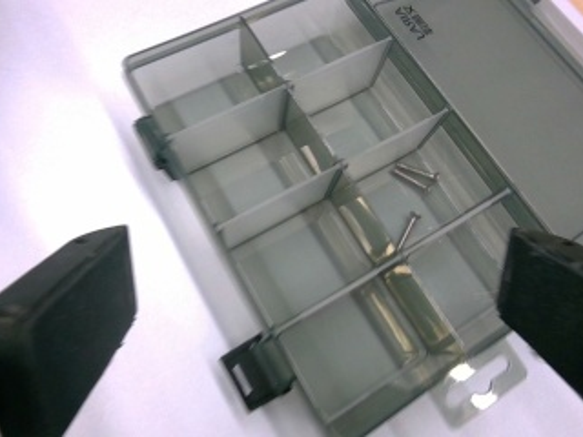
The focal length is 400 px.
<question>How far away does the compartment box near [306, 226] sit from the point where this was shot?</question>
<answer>about 21.2 cm</answer>
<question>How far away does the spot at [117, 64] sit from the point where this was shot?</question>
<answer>about 23.3 cm</answer>
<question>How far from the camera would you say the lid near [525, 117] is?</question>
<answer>about 24.5 cm</answer>
